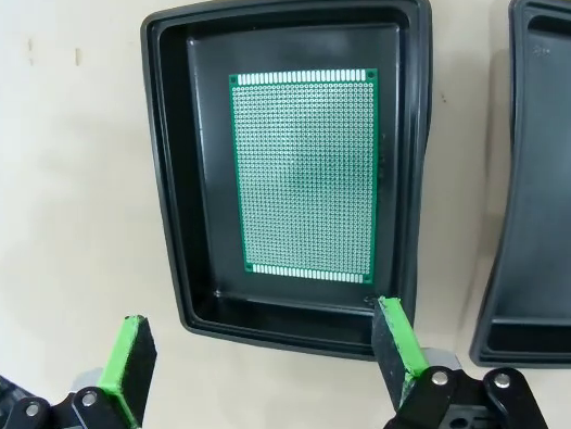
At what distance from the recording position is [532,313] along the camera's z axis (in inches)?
7.79

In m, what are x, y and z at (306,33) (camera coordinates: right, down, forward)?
(0.011, -0.091, 0.183)

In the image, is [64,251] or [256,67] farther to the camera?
[64,251]

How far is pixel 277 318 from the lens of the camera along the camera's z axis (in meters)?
0.235

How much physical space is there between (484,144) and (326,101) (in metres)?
0.084

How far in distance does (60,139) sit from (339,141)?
0.665ft

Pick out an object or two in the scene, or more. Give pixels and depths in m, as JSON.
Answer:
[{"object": "ESD tray", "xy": [172, 162], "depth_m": 0.202}]

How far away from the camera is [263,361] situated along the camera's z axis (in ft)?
0.882

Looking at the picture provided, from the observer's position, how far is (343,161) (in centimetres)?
20.2

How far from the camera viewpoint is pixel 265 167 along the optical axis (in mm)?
216

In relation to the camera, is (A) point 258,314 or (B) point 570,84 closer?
(B) point 570,84

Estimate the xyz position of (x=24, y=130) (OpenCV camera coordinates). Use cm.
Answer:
(-21.0, -6.8, 26.4)

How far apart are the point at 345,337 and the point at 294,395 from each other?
90 mm

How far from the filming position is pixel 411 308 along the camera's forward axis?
192 millimetres

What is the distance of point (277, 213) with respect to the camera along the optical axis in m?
0.224

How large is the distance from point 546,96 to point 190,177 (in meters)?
0.196

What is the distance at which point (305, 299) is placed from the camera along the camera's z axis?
239mm

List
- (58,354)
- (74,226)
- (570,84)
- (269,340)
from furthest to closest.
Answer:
(58,354)
(74,226)
(269,340)
(570,84)
